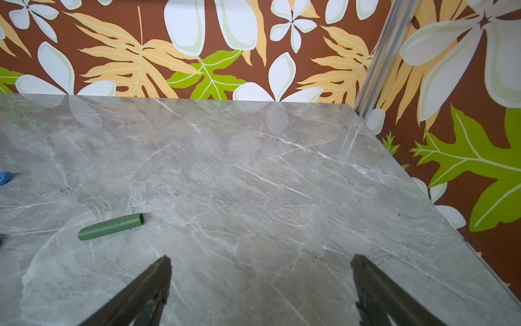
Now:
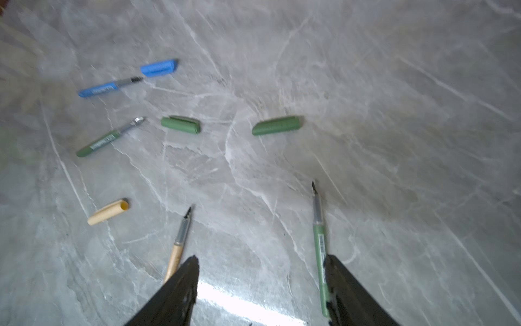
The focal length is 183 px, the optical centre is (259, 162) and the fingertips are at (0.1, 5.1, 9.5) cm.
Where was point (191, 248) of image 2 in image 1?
out of view
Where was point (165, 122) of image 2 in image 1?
out of view
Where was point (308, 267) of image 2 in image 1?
out of view
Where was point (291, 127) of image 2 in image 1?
[130, 224]
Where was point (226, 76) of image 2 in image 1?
[74, 185]
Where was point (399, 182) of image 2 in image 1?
[238, 260]
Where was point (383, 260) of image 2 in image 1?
out of view
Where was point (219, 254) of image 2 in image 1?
out of view
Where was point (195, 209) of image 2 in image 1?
out of view
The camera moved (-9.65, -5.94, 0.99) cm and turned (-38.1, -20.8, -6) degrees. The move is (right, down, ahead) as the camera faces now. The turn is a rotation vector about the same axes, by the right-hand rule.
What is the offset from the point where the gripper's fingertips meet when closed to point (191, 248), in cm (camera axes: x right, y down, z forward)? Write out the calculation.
Same point in image 1: out of view, so can't triangulate
Estimated depth ≈ 22.6 cm
Right of the camera ≈ -8.3 cm
Down from the camera ≈ 9.9 cm
From the fingertips = (right, down, depth) - fingertips = (-8.3, 9.9, 22.6) - (0.1, 5.1, 9.5) = (-8.4, 4.8, 13.1) cm
If I closed now, would that point be between the fingertips? no
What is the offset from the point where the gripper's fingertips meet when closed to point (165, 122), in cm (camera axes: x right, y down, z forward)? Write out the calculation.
Same point in image 1: out of view, so can't triangulate
Estimated depth ≈ 25.7 cm
Right of the camera ≈ -13.1 cm
Down from the camera ≈ -5.3 cm
From the fingertips = (right, down, depth) - fingertips = (-13.1, -5.3, 25.7) - (0.1, 5.1, 9.5) = (-13.2, -10.4, 16.2) cm
If I closed now, would that point be between the fingertips? no
